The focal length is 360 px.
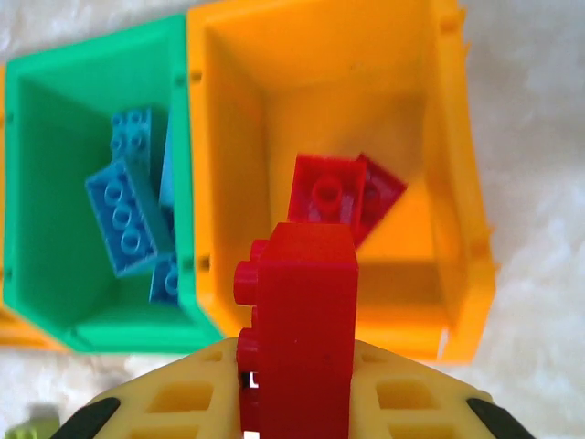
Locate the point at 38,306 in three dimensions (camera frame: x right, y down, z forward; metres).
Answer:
(-0.147, 0.048, 0.206)

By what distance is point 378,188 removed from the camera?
0.643 ft

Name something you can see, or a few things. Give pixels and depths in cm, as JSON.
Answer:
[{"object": "green container", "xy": [95, 335], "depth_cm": 22.2}, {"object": "red lego", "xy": [305, 321], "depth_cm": 6.5}]

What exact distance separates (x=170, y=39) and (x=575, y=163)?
22.0cm

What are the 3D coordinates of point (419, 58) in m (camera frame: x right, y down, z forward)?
(0.069, -0.090, 0.195)

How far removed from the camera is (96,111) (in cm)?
24.2

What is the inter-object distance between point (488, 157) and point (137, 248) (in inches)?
8.20

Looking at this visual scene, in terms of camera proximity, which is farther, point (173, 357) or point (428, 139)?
point (173, 357)

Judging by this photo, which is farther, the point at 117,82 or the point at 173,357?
the point at 173,357

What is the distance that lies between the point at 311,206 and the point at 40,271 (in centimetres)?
16.6

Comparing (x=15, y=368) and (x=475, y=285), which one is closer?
(x=475, y=285)

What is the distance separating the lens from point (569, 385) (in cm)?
18.6

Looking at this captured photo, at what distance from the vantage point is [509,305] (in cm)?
19.6

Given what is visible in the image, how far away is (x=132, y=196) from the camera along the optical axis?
21.7cm

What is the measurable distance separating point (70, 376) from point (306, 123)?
265 mm

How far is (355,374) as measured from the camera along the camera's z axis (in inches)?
2.78

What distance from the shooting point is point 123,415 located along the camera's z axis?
58 millimetres

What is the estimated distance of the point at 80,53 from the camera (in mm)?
192
